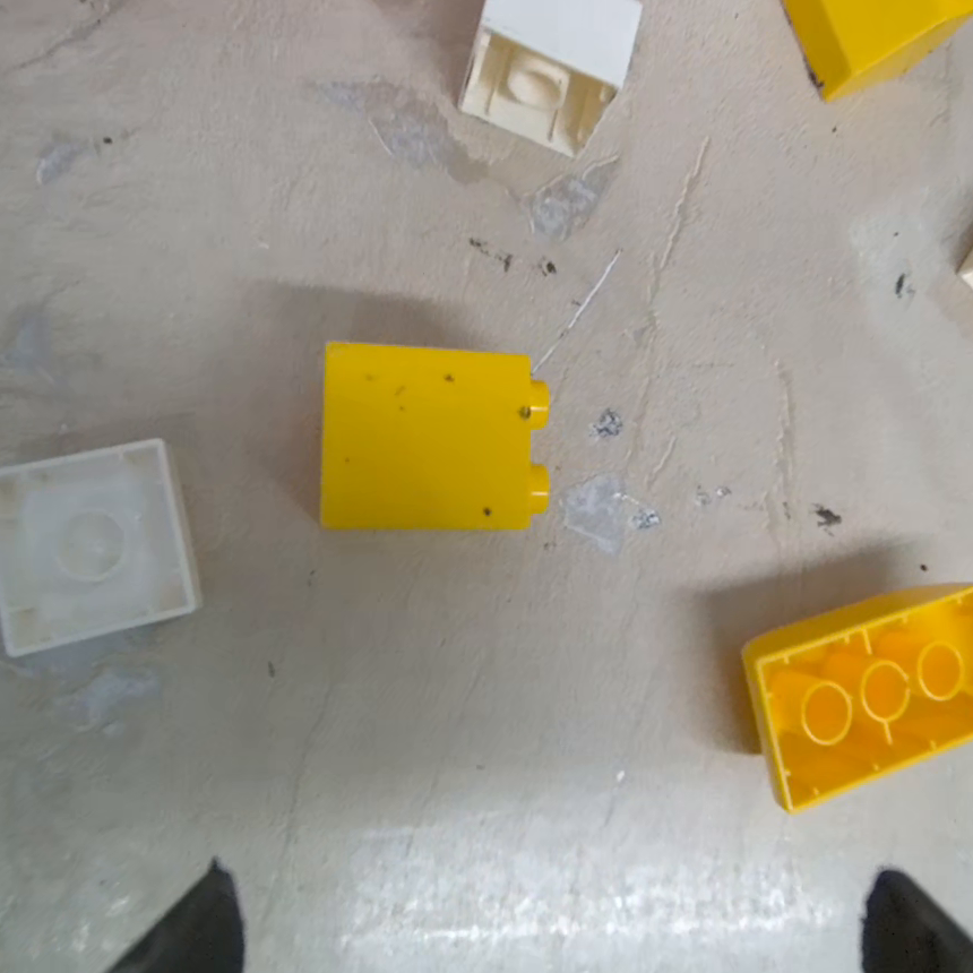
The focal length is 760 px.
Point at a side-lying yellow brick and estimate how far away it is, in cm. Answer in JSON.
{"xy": [422, 433], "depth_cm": 14.0}
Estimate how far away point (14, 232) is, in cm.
15.3
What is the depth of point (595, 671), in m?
0.177
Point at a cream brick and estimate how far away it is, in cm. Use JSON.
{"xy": [85, 548], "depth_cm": 14.1}
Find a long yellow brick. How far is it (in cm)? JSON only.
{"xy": [879, 697], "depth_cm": 17.4}
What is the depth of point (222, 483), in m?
0.159
